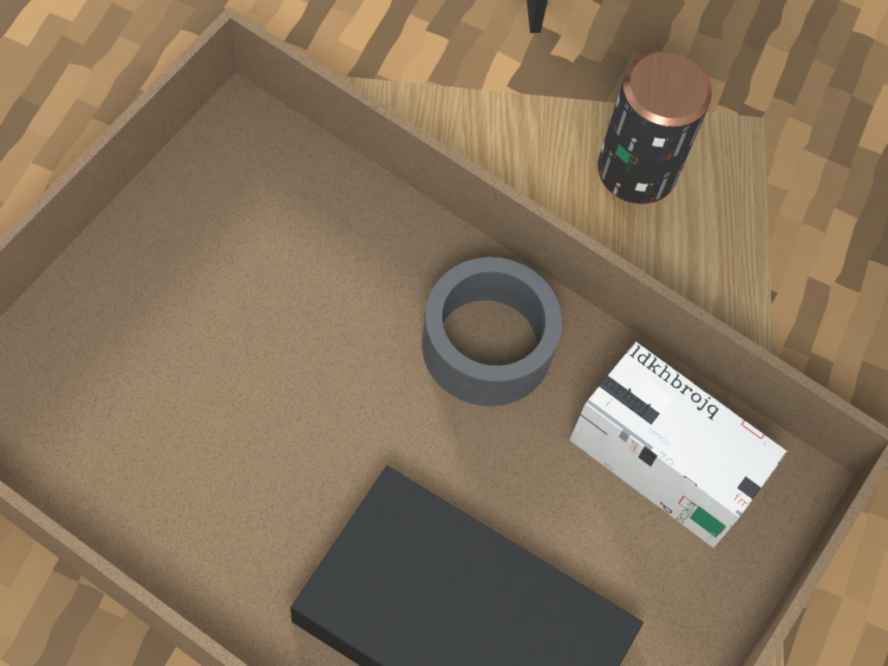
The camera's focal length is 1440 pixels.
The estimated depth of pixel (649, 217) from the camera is 45.3 inches.
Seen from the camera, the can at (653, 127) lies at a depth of 41.5 inches.
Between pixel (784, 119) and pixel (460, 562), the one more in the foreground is pixel (460, 562).
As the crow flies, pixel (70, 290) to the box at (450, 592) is 14.7 inches.
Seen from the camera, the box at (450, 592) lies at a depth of 38.0 inches.
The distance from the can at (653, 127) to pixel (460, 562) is 13.7 inches.
